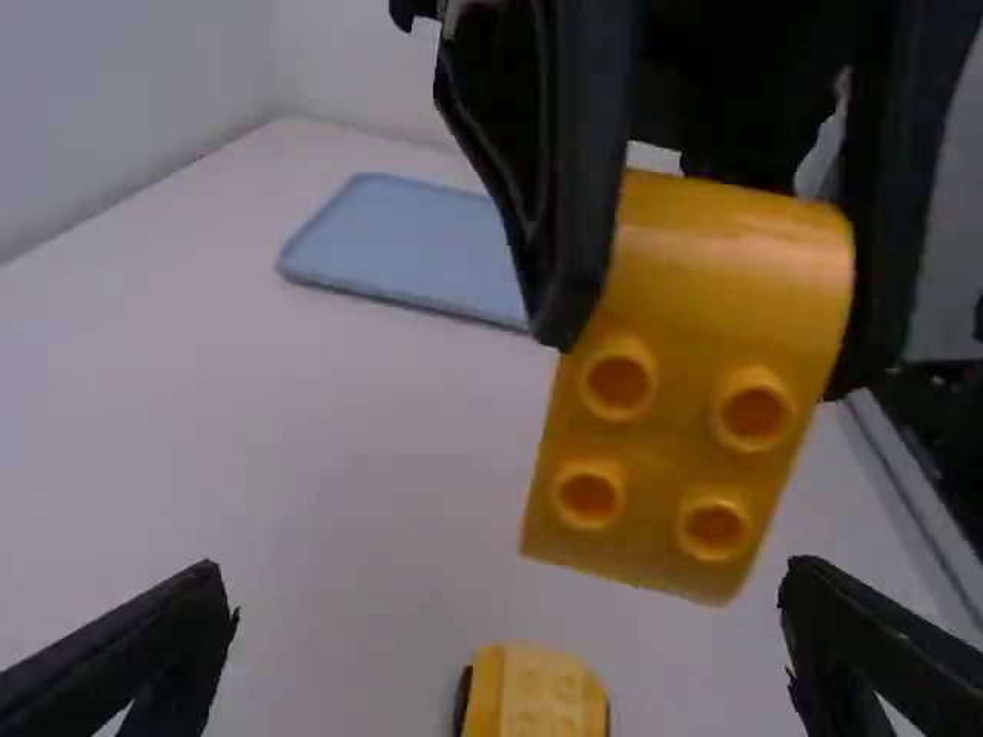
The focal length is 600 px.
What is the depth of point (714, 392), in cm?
6.9
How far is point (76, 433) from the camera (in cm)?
33.7
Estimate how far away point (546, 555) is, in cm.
8.1
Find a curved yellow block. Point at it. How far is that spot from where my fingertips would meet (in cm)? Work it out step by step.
Where the fingertips would meet: pixel (507, 591), depth ~ 9.5 cm
Curved yellow block: pixel (668, 444), depth ~ 7.1 cm
Forward = object depth - fingertip depth = 7.1 - 9.5 = -2.4 cm
Right of the fingertips ~ 1.9 cm
Down from the fingertips ~ -2.6 cm
Total distance = sqrt(forward**2 + right**2 + down**2) = sqrt((-2.4)**2 + 1.9**2 + (-2.6)**2) = 4.0 cm
